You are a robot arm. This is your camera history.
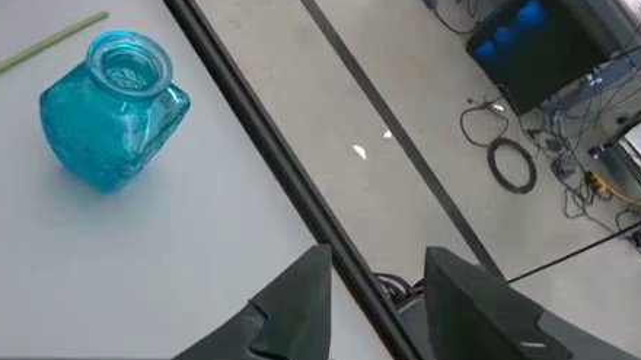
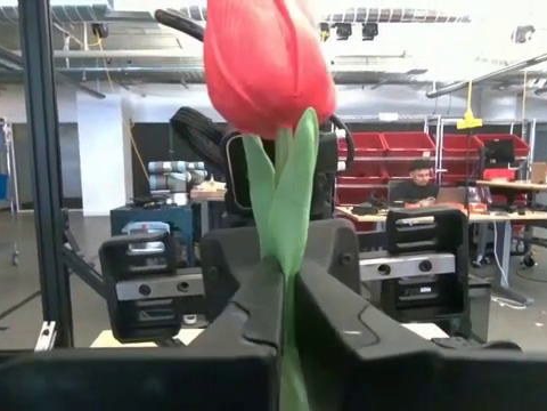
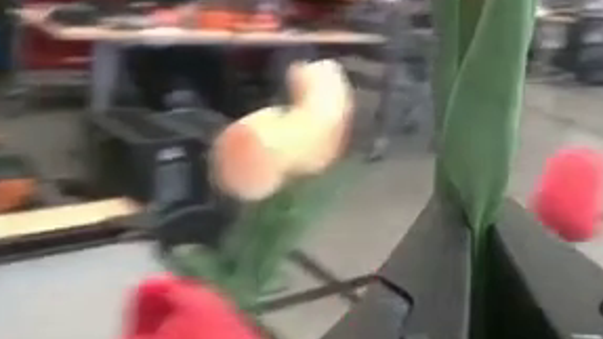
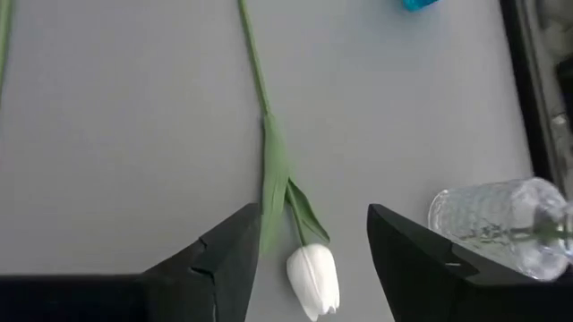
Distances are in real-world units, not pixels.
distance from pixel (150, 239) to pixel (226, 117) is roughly 9 cm
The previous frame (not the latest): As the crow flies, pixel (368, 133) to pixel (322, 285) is 194 cm.
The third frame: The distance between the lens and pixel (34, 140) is 369 cm.
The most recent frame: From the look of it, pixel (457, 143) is 28 cm from the camera.
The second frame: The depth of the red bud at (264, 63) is 9 cm.
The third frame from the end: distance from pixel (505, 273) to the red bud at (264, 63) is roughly 383 cm
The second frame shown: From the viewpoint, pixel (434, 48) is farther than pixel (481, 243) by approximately 102 cm.
